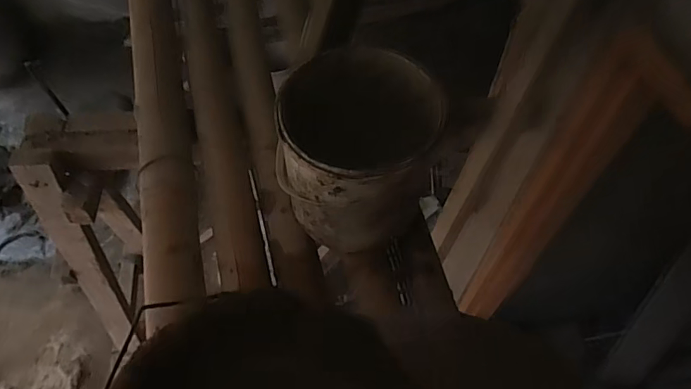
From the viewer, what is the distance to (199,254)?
647 mm

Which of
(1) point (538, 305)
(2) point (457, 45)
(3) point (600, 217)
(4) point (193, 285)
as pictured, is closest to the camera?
(4) point (193, 285)

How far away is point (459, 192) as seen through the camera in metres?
1.008

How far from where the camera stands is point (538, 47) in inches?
28.87

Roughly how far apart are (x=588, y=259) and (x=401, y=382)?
1739 mm

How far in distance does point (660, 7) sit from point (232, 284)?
0.638 m

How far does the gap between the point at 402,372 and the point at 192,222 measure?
1.117 feet

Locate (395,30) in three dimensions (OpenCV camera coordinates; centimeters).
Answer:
(8.6, -28.5, 85.2)

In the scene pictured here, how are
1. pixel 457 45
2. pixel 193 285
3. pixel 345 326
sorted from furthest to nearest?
pixel 457 45, pixel 193 285, pixel 345 326

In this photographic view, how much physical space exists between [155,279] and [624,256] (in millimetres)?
1902

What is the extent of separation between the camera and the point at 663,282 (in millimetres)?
1861

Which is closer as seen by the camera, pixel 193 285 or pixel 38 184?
pixel 193 285

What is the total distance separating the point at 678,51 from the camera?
603 millimetres

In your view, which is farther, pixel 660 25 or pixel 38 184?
pixel 38 184

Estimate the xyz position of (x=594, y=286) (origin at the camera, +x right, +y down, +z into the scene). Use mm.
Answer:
(1067, 394, 2099)

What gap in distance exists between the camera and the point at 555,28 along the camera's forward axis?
2.280 ft

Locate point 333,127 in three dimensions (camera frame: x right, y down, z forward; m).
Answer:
(-0.015, -0.087, 0.633)

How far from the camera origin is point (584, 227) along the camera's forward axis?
6.549 feet

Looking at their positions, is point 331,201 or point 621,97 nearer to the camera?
point 331,201

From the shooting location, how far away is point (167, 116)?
0.765 metres

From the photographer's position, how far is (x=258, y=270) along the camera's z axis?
2.087ft

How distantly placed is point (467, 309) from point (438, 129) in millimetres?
1002

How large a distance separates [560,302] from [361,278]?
1907 millimetres
